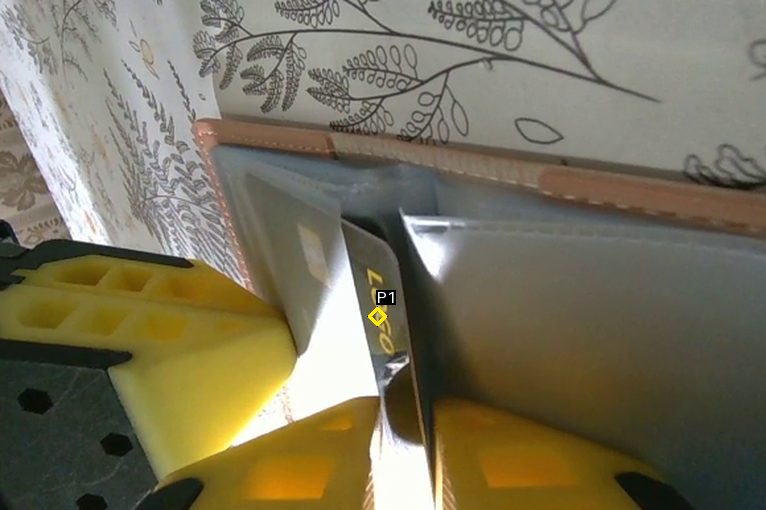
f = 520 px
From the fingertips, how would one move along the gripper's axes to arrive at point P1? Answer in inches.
0.2 inches left; 0.7 inches up; 0.2 inches forward.
